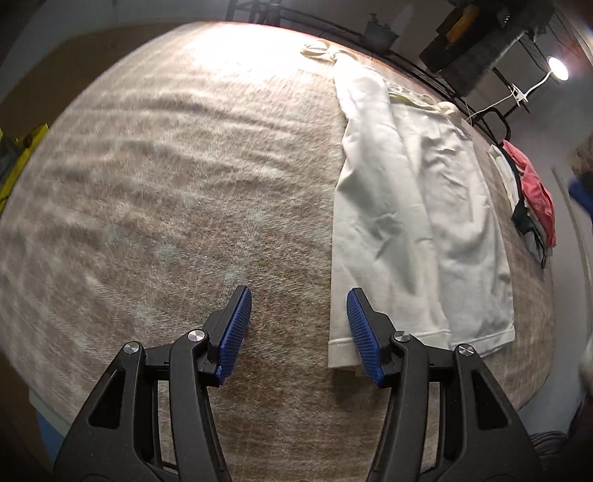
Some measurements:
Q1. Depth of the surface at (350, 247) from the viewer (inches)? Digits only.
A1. 5.7

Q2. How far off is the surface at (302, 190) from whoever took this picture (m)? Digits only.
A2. 0.162

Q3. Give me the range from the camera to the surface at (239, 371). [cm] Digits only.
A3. 10.6

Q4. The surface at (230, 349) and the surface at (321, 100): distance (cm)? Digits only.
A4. 24.5

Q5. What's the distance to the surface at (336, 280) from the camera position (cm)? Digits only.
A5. 13.6

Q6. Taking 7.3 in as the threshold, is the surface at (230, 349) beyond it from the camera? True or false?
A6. false

